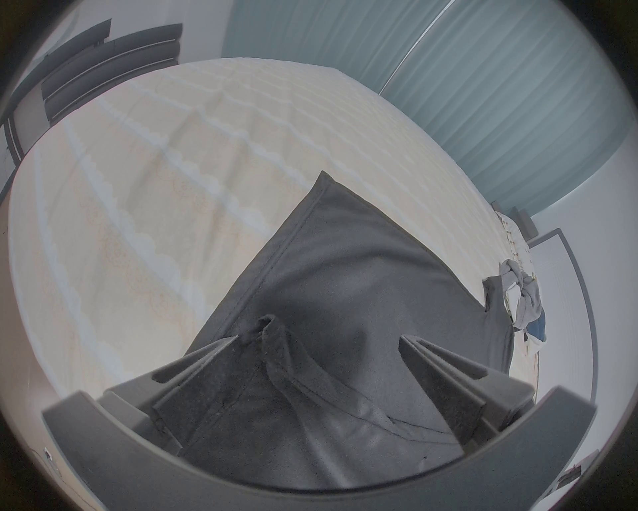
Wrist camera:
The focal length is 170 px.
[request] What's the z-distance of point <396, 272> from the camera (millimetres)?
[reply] Approximately 173 mm.
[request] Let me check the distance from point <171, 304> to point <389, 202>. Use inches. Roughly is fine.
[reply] Around 11 in, point to point.
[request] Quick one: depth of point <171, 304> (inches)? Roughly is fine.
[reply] 4 in, roughly.
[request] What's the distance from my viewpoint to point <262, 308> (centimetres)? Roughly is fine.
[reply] 11 cm, roughly.
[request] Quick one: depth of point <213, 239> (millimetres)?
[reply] Roughly 118 mm.
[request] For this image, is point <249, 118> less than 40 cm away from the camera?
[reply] yes
